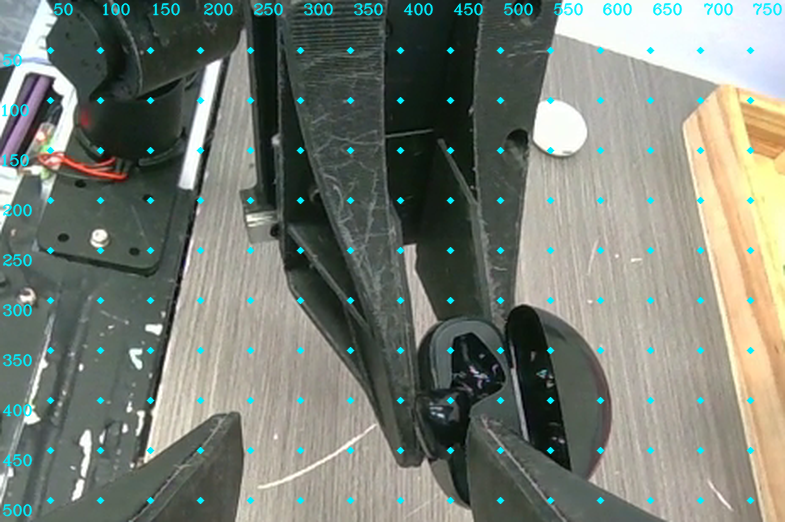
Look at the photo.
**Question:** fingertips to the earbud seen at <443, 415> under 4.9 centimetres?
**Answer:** yep

